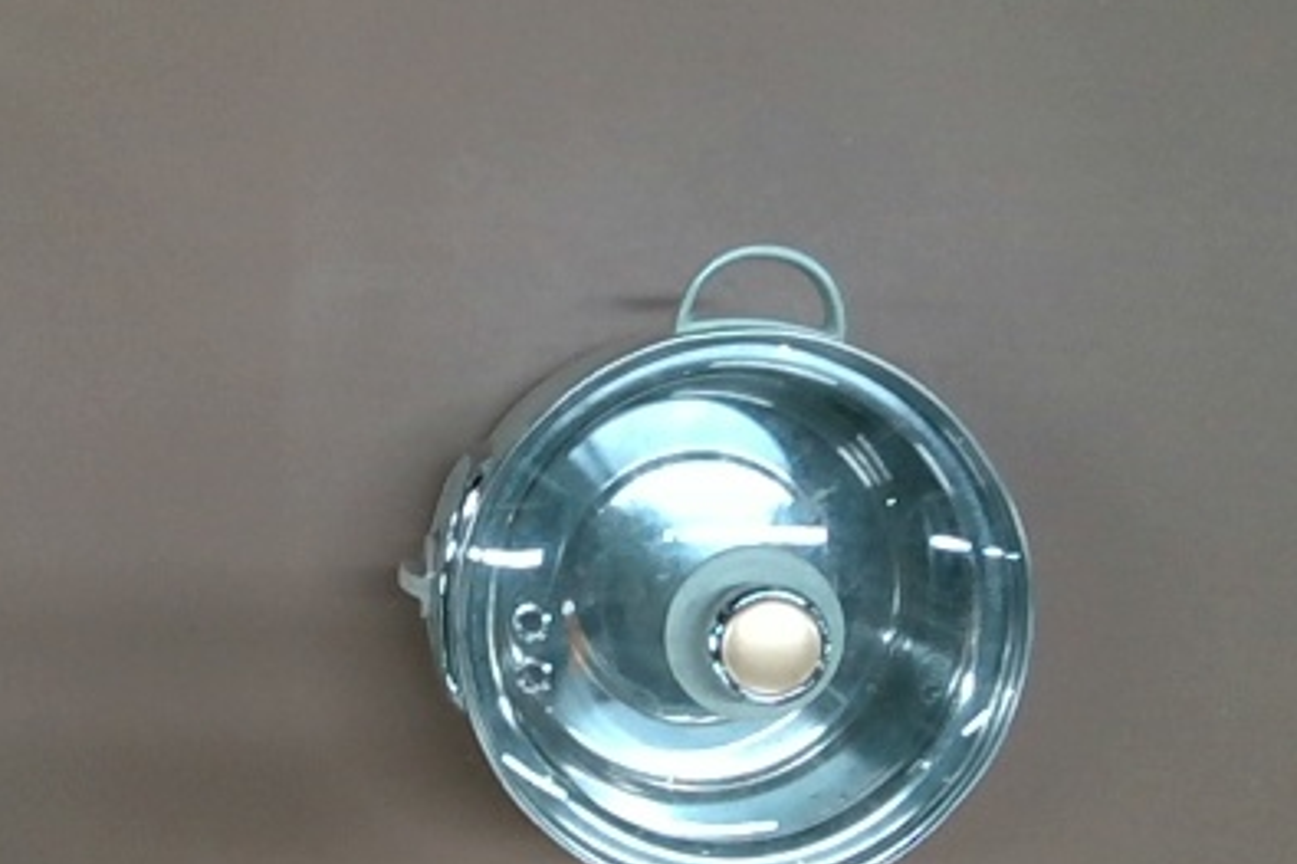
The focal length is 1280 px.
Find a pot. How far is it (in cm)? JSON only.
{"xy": [720, 583], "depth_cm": 49.0}
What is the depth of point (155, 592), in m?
0.654
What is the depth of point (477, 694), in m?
0.536
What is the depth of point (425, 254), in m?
0.642
